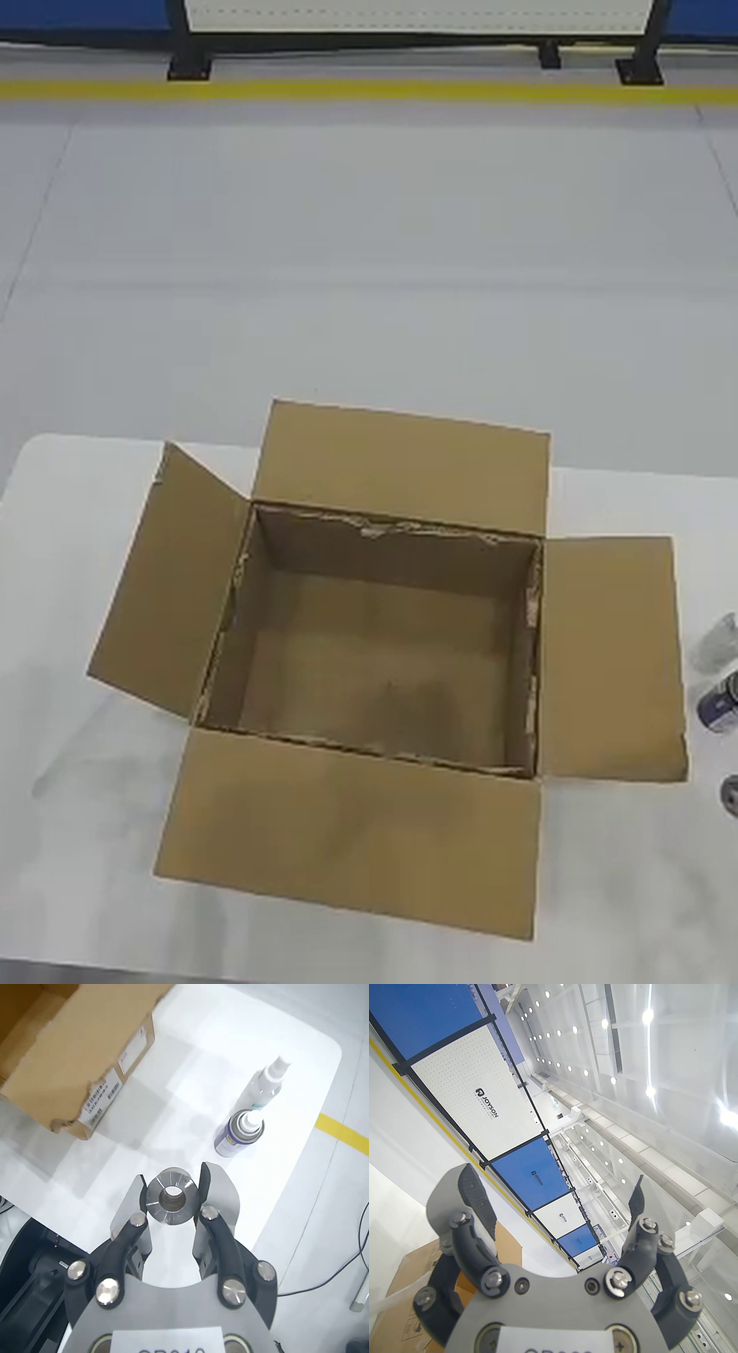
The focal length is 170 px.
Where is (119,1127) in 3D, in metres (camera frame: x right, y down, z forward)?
(-0.118, -0.072, 0.302)

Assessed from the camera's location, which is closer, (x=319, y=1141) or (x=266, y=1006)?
(x=266, y=1006)

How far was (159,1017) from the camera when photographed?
0.320 metres

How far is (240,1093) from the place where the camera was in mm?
309

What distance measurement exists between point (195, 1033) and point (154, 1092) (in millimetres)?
145

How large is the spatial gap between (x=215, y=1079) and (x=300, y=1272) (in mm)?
996

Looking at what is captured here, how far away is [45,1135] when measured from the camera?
302 mm

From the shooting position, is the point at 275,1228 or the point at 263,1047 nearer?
the point at 263,1047

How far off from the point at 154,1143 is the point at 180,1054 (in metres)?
0.179

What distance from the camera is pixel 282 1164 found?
30.8 cm

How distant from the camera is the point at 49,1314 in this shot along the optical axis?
565 mm

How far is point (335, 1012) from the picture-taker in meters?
1.054

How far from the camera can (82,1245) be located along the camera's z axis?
288 millimetres

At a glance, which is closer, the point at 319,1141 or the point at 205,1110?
the point at 205,1110

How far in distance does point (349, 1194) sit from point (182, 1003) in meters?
1.181

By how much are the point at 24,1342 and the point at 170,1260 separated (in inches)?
26.06

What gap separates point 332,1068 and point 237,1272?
17.83 inches

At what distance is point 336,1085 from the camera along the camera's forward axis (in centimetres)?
99.4

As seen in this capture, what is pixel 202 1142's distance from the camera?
0.992 feet

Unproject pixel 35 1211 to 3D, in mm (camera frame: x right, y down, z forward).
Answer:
(-268, 79, 291)

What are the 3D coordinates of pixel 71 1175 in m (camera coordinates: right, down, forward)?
(-0.202, 0.015, 0.296)
